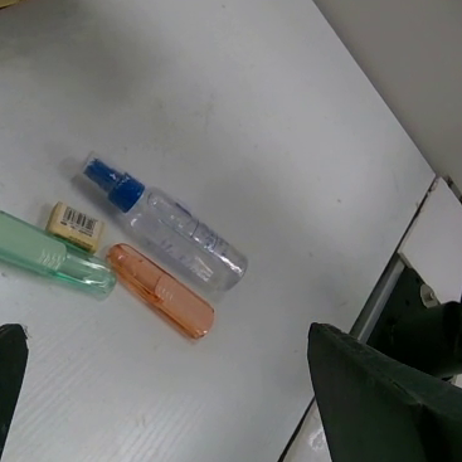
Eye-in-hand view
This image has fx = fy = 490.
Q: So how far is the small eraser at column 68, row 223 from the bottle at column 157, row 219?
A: Around 5.9 cm, point to point.
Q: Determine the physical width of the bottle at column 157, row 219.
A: Maybe 3.6 cm.
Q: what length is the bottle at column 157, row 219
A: It's about 12.9 cm long.
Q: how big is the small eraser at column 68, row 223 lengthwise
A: close to 3.3 cm
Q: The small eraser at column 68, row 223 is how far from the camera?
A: 30.0 cm or so.
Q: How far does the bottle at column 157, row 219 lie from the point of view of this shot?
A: 32.3 cm, roughly.
